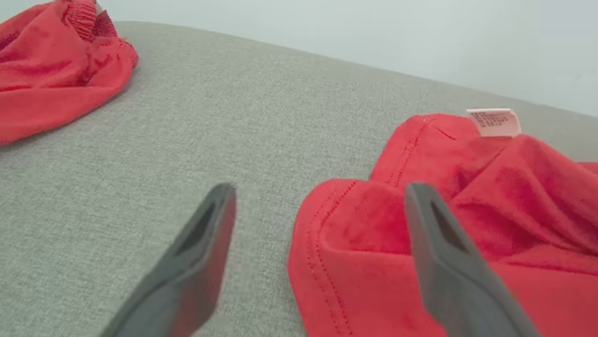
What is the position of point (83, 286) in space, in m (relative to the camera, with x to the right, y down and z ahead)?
(-0.099, 0.054, 0.196)

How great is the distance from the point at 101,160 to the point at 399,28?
0.448m

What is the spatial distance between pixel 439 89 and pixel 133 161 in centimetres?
29.0

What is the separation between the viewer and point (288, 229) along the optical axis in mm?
230

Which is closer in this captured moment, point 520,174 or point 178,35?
point 520,174

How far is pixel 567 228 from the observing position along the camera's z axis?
0.193 meters

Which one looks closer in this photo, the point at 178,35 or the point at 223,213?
the point at 223,213

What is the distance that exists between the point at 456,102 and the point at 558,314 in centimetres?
24.6

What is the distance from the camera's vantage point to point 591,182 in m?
0.191

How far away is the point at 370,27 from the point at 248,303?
0.483 meters

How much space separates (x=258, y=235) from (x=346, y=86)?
203 millimetres

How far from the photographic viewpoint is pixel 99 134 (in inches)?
11.18

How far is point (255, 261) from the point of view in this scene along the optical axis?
21.2cm

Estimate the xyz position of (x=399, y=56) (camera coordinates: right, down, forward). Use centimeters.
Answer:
(14.1, -15.7, 59.8)

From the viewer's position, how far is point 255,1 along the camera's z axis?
1.969 ft

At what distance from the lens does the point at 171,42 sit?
430 millimetres

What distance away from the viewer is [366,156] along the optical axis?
288 mm

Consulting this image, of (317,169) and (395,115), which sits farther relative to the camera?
(395,115)

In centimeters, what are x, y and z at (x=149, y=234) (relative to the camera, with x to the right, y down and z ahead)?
(-7.7, 3.4, 22.0)

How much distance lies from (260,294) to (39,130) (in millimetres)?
183

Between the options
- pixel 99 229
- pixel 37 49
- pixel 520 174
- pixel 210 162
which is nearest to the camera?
pixel 520 174

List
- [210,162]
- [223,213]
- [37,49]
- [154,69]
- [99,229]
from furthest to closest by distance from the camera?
[154,69], [37,49], [210,162], [99,229], [223,213]

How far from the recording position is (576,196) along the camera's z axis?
192 mm
